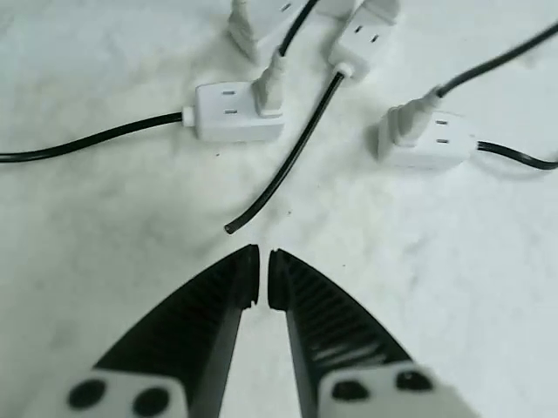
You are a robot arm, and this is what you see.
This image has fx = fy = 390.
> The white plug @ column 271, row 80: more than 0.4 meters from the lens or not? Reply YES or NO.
NO
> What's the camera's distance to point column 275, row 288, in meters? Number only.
0.126
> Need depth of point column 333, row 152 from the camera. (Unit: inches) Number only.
9.4
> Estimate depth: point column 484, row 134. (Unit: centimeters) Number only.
25.3
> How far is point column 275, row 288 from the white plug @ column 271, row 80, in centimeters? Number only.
12.1
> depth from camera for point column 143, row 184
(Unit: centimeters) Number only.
22.2
